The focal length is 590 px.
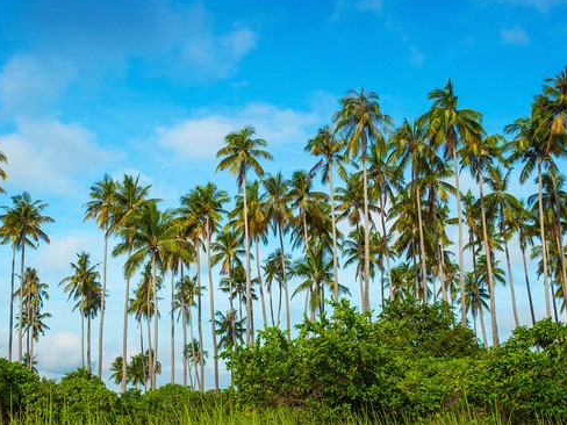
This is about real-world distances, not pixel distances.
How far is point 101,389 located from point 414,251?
1210 inches

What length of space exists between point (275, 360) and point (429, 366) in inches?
264

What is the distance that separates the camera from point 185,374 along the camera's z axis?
58524 mm

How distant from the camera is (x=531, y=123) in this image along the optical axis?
128ft

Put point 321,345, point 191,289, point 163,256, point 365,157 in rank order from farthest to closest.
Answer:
point 191,289, point 163,256, point 365,157, point 321,345

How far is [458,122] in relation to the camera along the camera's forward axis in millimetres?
37067

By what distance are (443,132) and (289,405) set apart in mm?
26340

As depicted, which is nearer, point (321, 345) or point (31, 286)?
point (321, 345)

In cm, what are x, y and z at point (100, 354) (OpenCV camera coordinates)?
(-1464, 1135, 4685)

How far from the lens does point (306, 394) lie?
1560 cm

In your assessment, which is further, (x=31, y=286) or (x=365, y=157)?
(x=31, y=286)

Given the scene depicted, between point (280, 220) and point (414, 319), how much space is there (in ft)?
57.9

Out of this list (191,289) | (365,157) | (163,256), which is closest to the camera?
(365,157)

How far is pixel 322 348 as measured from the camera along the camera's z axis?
14.7 meters

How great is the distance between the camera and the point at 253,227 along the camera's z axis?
45278 mm

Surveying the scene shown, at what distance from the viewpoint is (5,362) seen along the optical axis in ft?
71.4

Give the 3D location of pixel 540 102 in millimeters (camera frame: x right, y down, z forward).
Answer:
(16344, -7017, 37896)

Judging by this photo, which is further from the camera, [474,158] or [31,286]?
[31,286]

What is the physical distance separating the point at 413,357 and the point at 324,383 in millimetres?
11508

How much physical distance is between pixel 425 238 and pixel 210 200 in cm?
1742

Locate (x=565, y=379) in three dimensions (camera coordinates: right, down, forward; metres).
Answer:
(7.00, 4.13, 15.22)

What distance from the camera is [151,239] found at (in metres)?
40.7

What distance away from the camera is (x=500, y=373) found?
15852mm
